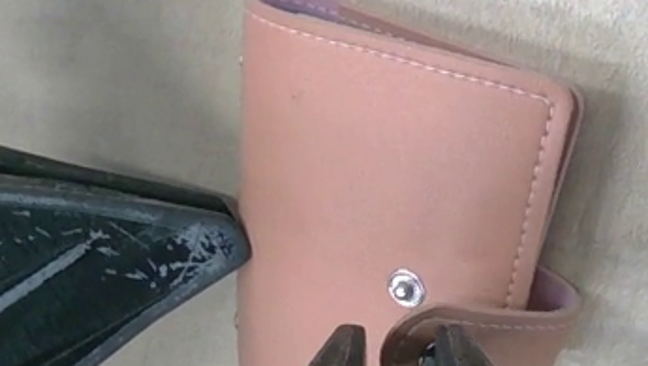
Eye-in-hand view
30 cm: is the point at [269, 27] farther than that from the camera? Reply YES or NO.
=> NO
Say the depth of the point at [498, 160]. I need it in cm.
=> 15.2 cm
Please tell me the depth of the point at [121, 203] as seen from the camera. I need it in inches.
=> 7.3 in
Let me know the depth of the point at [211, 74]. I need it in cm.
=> 21.3 cm
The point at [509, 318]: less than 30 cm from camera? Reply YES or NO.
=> YES
